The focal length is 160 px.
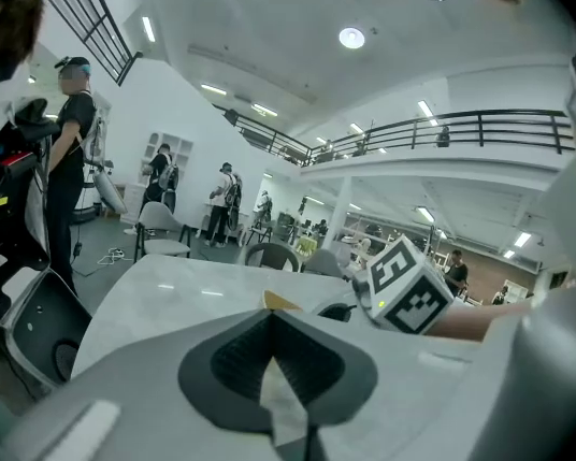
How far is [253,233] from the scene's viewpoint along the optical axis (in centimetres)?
401.3

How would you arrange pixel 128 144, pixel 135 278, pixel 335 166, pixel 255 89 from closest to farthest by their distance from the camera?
1. pixel 135 278
2. pixel 128 144
3. pixel 335 166
4. pixel 255 89

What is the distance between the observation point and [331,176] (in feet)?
13.590

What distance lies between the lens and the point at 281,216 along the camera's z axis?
18.947 ft

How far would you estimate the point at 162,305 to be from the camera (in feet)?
1.041

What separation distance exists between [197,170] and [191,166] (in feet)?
0.455

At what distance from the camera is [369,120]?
4513 mm

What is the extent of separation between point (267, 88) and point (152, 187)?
5681 mm

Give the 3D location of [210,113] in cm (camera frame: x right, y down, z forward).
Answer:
(-158.4, -248.5, 273.1)

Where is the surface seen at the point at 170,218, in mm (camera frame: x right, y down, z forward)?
(-1170, -119, 1378)

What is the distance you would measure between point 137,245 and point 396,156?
12.164 ft

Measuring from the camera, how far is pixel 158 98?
2.115 metres

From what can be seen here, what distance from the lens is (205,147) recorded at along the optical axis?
2845 millimetres

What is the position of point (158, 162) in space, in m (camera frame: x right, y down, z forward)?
(-1.898, -1.019, 1.867)

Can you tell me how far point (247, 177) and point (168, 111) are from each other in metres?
2.229

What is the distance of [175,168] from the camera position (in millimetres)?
2048

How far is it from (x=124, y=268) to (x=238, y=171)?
2.787 metres

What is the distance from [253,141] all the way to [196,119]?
2.377 metres

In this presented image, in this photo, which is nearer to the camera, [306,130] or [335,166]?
[335,166]

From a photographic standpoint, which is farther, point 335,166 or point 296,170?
point 296,170

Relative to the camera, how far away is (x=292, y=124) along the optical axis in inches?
258.93

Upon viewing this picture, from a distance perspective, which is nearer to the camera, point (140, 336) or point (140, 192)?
point (140, 336)

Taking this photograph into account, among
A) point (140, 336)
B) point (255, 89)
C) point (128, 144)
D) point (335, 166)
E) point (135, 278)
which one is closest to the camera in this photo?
point (140, 336)
